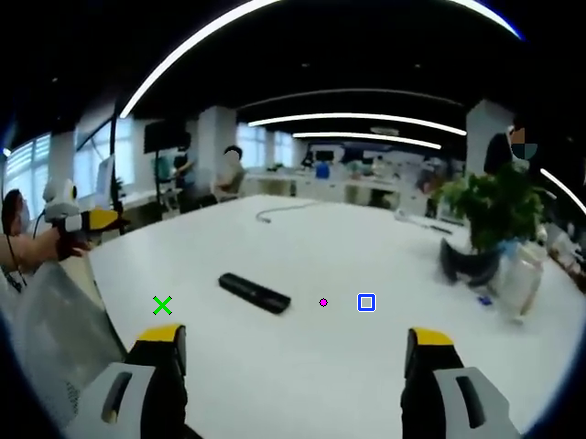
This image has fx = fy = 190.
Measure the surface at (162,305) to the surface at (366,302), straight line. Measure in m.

0.361 m

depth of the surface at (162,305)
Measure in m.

0.268 m

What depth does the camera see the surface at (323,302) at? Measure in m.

0.311 m

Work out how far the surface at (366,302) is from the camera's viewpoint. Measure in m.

0.306 m

